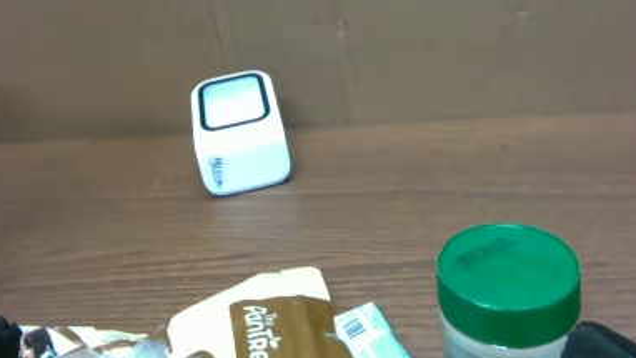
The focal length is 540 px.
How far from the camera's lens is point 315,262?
426 mm

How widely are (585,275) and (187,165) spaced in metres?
0.43

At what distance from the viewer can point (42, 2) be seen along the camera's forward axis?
2.228ft

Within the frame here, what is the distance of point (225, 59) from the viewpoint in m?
0.65

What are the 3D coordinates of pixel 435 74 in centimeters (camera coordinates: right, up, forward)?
(12.9, 11.6, 59.2)

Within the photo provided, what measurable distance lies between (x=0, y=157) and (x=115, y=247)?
39.3cm

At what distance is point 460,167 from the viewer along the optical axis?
517 millimetres

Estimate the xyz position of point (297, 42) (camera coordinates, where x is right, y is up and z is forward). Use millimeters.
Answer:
(-24, 158, 616)

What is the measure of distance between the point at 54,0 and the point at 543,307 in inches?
26.78

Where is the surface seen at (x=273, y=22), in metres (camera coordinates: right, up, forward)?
(-0.051, 0.180, 0.612)

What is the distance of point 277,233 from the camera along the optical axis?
18.55 inches

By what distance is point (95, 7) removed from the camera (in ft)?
2.17

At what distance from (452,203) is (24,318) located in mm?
359

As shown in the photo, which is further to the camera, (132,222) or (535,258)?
(132,222)

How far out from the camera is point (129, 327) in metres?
0.40

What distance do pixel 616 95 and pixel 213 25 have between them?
448 mm

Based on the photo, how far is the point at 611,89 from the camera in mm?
551

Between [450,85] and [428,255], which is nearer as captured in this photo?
[428,255]

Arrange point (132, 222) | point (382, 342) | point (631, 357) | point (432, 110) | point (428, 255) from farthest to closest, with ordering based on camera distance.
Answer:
point (432, 110) > point (132, 222) > point (428, 255) > point (382, 342) > point (631, 357)

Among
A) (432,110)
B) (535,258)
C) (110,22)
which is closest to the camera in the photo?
(535,258)

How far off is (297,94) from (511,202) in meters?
0.30

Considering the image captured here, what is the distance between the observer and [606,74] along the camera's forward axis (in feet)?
1.78

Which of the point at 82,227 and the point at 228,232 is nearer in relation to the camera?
the point at 228,232
